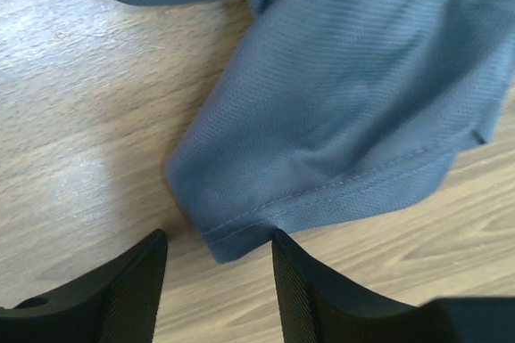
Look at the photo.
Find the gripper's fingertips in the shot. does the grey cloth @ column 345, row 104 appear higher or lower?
Higher.
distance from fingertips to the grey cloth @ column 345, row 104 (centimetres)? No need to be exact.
7cm.
